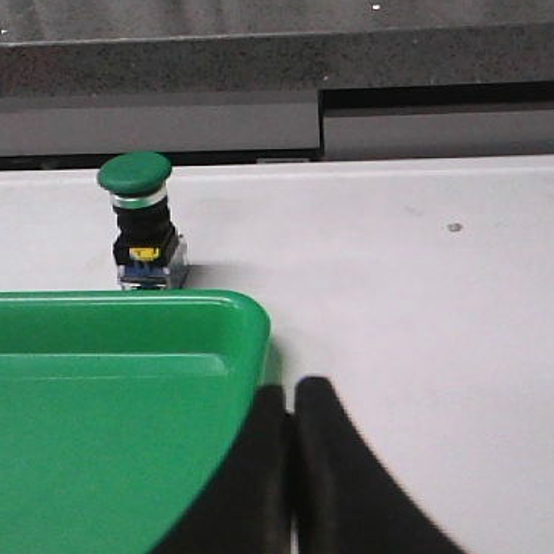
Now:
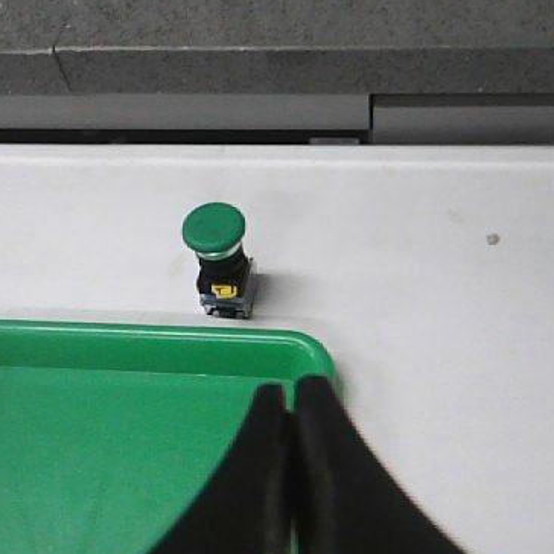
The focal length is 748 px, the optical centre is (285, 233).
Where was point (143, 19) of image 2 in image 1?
[83, 25]
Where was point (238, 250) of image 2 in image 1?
[162, 201]
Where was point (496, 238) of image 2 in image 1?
[459, 226]
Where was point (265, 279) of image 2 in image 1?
[198, 268]
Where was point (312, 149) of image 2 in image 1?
[259, 167]
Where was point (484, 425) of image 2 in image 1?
[457, 391]
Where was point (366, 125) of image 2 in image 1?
[316, 143]
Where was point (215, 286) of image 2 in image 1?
[134, 249]
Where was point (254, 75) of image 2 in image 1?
[195, 69]
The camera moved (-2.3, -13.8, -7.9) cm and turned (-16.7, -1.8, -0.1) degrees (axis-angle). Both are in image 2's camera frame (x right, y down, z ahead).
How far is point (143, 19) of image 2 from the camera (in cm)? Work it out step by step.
Same point in image 1: (83, 25)
Lens distortion: small
Corrected for the turn = (83, 25) rotated by (16.7, 1.8, 0.1) degrees = (83, -236)
Disparity in y = -236 - 19 = -255 px
Pixels from centre = -236 - 233 = -469 px
Depth = (focal length * move down - pixels from centre * move ahead) / disparity = (748 * (-13.8) - (-469) * (-7.9)) / (-255) = (-10322.4 - 3705.1) / (-255) = -14027.5 / (-255) = 55.0 cm
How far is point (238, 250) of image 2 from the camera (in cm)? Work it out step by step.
Same point in image 1: (162, 201)
Lens distortion: small
Corrected for the turn = (162, 201) rotated by (16.7, 1.8, 0.1) degrees = (180, -26)
Disparity in y = -26 - 250 = -276 px
Pixels from centre = -26 - 233 = -259 px
Depth = (focal length * move down - pixels from centre * move ahead) / disparity = (748 * (-13.8) - (-259) * (-7.9)) / (-276) = (-10322.4 - 2046.1) / (-276) = -12368.5 / (-276) = 44.8 cm
